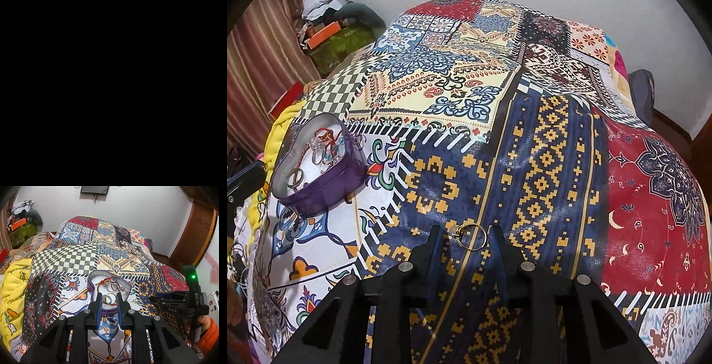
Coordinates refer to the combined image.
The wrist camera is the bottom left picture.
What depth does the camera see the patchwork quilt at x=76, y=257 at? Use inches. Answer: About 9.1 inches.
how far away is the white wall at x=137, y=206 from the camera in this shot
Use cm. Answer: About 102.0 centimeters.
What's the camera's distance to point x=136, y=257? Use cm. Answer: About 32.2 centimeters.
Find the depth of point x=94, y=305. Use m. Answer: About 0.090 meters.
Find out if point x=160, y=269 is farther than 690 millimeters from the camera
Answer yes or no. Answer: No.
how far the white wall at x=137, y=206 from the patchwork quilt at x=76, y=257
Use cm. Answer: About 145.4 centimeters.
